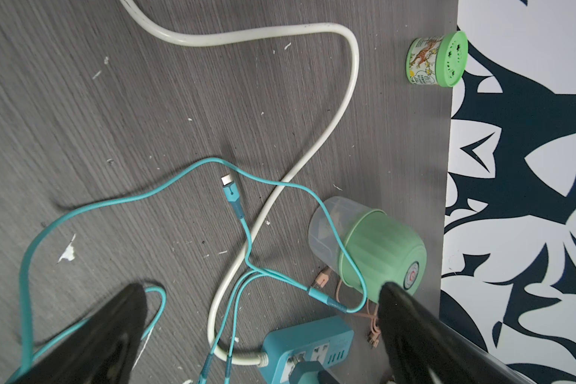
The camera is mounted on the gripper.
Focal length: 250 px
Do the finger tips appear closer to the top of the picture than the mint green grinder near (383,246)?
no
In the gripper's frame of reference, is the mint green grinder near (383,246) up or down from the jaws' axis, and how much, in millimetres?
down: 95 millimetres
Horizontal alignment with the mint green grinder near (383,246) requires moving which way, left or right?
right
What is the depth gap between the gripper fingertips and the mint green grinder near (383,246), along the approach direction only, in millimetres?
roughly 118 millimetres
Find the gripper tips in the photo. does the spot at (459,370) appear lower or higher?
lower
